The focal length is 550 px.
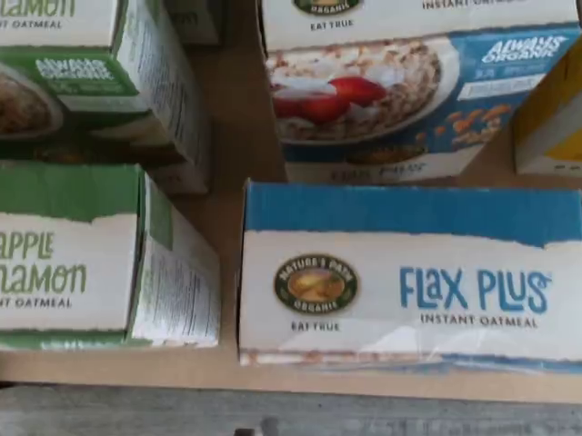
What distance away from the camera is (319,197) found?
7.84 inches

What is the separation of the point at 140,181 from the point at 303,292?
0.073m

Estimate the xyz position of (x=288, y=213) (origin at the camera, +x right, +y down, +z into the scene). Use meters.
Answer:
(-0.004, -0.005, 0.198)

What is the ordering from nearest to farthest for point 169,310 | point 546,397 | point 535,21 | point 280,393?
point 535,21 → point 169,310 → point 546,397 → point 280,393

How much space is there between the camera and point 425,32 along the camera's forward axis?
8.43 inches

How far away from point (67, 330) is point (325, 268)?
9.2 centimetres

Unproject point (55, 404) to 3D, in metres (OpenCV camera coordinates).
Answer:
(-0.204, 0.148, 0.461)

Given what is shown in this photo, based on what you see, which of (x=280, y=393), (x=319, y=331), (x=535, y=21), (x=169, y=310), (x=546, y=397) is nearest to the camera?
(x=319, y=331)

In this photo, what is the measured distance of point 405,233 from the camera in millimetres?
195

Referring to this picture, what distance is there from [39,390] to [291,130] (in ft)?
1.105

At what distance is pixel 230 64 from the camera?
0.426 meters

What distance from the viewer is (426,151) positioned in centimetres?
32.9

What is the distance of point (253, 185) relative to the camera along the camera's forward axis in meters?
0.202

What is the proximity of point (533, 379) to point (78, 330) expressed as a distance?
0.314 metres

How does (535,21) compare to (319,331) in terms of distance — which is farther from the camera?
(535,21)

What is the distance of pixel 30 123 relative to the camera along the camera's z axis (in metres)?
0.282

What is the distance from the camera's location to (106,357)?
1.270ft

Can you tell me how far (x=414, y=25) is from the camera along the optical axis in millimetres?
215

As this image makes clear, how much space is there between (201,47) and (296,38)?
9.32 inches

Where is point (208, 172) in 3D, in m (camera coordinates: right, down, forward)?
(-0.065, -0.040, 0.396)

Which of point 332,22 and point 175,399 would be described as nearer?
point 332,22

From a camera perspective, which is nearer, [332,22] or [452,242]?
[452,242]

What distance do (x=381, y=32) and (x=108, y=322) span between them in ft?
0.488
